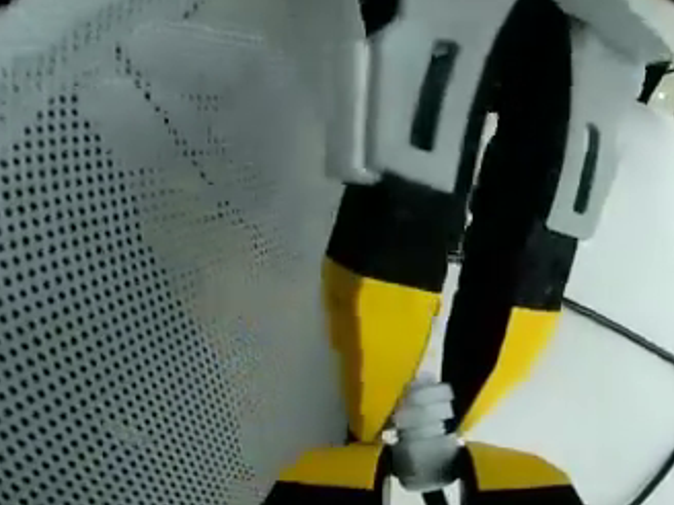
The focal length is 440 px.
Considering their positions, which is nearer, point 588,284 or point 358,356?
point 358,356

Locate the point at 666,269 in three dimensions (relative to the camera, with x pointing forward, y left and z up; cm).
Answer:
(30.5, -29.0, -1.6)

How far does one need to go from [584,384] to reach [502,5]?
0.26 m

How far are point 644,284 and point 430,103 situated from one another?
320mm

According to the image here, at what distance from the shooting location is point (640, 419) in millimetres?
234

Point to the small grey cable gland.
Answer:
[418, 419]

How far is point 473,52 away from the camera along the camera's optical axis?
8.5cm

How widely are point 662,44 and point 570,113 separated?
0.110ft

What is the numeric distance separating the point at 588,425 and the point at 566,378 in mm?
37

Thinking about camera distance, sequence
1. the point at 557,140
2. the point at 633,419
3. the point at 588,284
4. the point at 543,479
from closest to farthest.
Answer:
1. the point at 543,479
2. the point at 557,140
3. the point at 633,419
4. the point at 588,284

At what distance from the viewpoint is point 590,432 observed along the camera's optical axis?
0.761 feet

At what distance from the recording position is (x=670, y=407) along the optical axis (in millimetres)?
237

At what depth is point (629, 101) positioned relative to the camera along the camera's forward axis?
0.10m

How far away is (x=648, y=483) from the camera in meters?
0.21

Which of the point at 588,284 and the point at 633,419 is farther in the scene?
the point at 588,284

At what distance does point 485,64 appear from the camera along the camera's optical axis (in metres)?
0.09

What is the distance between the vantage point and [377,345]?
0.305 ft

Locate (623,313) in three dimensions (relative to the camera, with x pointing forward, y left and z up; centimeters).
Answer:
(28.1, -21.9, -4.8)
